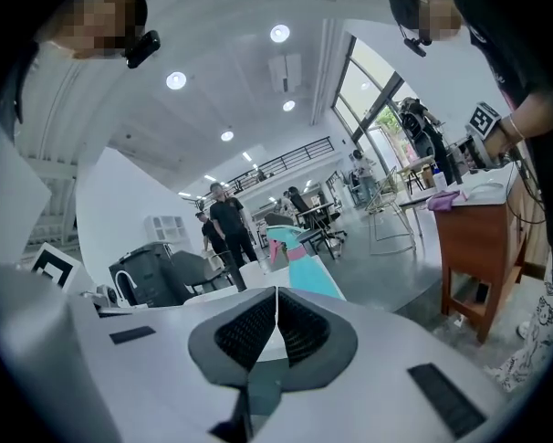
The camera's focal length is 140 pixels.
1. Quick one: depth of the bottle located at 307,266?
0.2 m
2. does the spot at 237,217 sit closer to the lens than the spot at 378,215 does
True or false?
true
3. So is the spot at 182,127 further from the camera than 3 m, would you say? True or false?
true
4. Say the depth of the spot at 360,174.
2.4 m
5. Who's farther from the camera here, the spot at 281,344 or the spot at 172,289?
the spot at 172,289
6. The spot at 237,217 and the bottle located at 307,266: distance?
1.6 m
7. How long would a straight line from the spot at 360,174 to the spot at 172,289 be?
3.5 m
